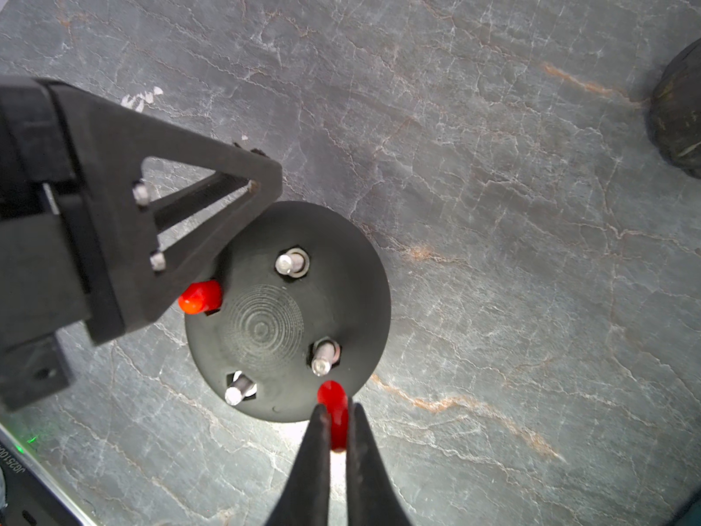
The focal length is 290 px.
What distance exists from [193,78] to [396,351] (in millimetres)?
272

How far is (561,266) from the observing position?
0.24 meters

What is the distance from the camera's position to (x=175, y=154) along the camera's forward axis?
0.295 feet

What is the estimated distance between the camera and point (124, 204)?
0.08 metres

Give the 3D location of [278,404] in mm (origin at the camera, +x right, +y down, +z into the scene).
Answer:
(-32, 58, 129)

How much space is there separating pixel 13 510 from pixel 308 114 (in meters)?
0.40

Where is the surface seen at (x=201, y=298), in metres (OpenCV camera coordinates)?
(-0.061, 0.013, 0.117)

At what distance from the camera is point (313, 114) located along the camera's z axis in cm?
23.9

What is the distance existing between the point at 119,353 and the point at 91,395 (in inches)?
1.68

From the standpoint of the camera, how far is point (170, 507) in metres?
0.25

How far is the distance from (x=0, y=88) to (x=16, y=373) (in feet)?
0.20

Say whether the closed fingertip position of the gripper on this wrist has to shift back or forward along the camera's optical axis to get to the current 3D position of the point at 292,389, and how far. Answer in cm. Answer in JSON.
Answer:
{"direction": "forward", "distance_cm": 3.0}

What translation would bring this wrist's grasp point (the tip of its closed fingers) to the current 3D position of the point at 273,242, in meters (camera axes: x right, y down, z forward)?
(-0.030, -0.057, 0.034)

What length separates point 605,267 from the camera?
23.8 centimetres

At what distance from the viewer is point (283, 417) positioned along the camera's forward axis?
0.13 metres

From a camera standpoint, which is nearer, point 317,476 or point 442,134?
point 317,476

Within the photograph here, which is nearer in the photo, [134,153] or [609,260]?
[134,153]

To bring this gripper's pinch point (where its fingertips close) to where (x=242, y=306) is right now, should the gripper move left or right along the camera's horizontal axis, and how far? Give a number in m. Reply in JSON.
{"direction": "left", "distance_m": 0.042}

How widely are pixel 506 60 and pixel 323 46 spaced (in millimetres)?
146

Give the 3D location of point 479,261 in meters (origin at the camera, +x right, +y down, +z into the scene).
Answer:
(0.101, -0.002, 0.239)

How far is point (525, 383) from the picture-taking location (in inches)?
9.45

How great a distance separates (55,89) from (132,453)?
0.29 metres

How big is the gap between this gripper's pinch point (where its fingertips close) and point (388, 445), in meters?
0.17

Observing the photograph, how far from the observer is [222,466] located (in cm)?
24.4
